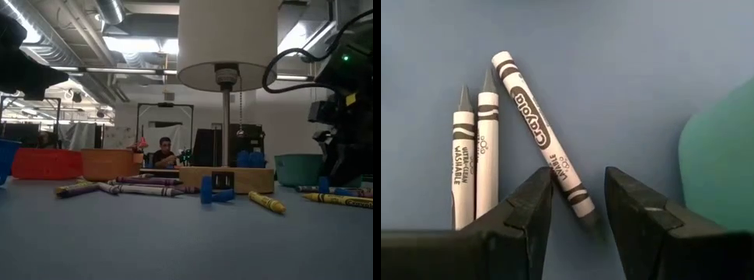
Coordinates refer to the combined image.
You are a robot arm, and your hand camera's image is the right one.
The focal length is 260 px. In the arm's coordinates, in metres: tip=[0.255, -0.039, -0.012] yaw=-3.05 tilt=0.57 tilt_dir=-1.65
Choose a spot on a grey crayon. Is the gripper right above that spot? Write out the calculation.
Grey crayon: pixel (539, 132)
Going straight down, the gripper lands at: (577, 183)
Gap right in the image ≈ -0.017 m
Gap up in the image ≈ 0.021 m
Image right, in the arm's axes = (cos(yaw), sin(yaw)) = (cos(-3.05), sin(-3.05)) = (-0.996, -0.091)
Image up, in the arm's axes = (-sin(yaw), cos(yaw)) = (0.091, -0.996)
Move = gap right × image right + gap up × image up = -0.017 × (-0.996, -0.091) + 0.021 × (0.091, -0.996) = (0.019, -0.019) m
Goal = tip + move = (0.255, -0.039) + (0.019, -0.019) = (0.274, -0.058) m
Length of the move = √(0.019² + (-0.019)²) = 0.027 m
Lined up (within 0.02 m)? 0.027 ≥ 0.02, so no
